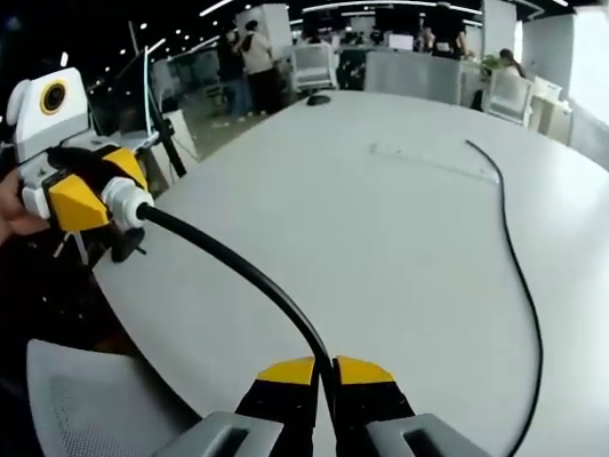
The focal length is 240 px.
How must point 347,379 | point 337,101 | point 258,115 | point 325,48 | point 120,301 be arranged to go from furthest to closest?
point 258,115, point 325,48, point 337,101, point 120,301, point 347,379

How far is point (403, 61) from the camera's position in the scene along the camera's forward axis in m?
0.83

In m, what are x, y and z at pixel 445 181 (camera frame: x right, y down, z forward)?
(0.273, -0.096, 0.410)

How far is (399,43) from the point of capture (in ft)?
8.03

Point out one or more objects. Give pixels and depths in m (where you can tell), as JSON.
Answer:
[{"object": "gland", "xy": [126, 201], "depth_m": 0.089}, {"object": "cable", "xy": [240, 266]}]

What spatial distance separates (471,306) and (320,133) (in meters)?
0.57

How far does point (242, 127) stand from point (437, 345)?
11.128 ft

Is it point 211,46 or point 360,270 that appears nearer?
point 360,270

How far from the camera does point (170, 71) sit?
3669 millimetres

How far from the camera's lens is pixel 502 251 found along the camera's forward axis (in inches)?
10.65

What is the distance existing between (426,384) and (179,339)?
29.9cm

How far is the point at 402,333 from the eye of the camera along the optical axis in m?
0.23

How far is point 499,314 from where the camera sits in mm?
209

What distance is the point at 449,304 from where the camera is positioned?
23.9 centimetres

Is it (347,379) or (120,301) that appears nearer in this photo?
(347,379)

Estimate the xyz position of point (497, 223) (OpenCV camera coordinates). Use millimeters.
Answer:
(322, -13, 310)

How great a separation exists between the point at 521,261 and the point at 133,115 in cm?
92.9

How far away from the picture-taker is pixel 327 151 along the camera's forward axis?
55.3 centimetres
